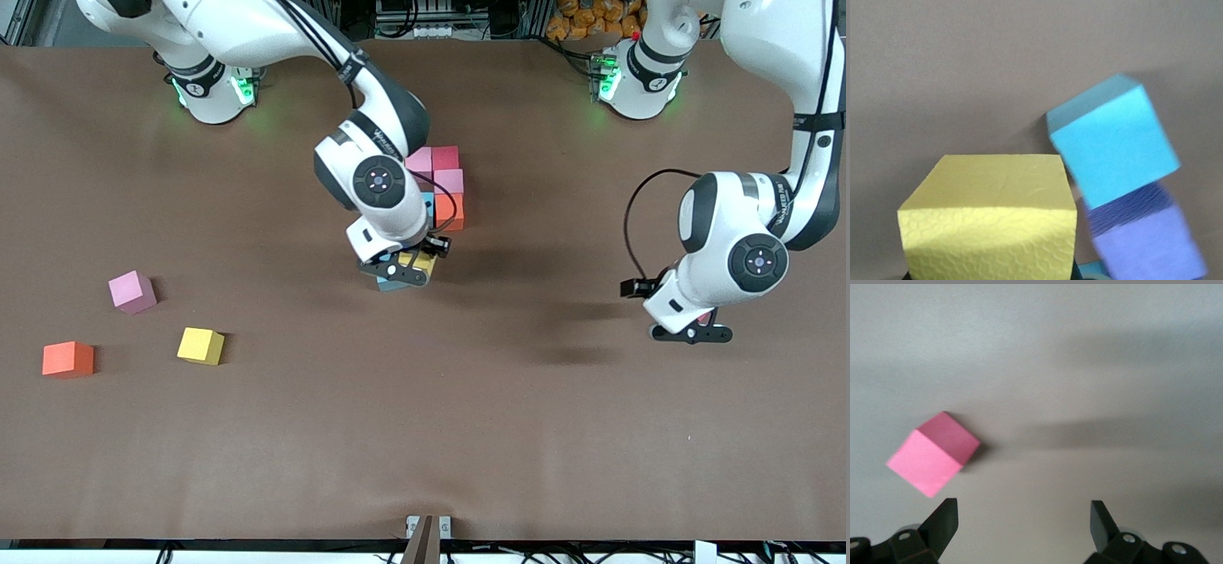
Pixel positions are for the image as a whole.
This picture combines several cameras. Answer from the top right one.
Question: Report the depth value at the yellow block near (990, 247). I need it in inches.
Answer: 4.5 in

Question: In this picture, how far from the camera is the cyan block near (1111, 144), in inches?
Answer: 8.0 in

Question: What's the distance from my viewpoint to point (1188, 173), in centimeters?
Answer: 27.3 cm

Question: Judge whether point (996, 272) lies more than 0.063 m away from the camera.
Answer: yep

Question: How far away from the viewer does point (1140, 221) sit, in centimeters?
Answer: 22.0 cm

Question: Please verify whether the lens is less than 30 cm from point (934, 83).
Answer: yep

